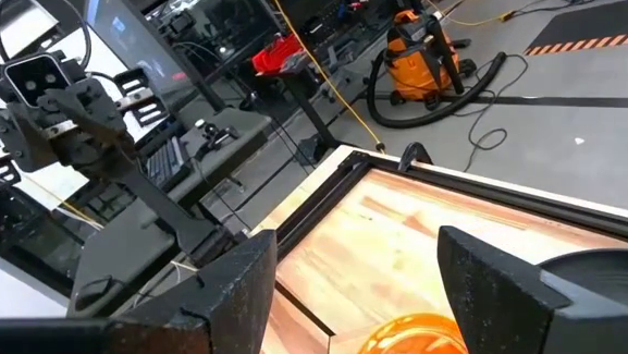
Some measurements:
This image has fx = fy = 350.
depth difference (point <16, 217> farther than point <604, 125>): 1.45 metres
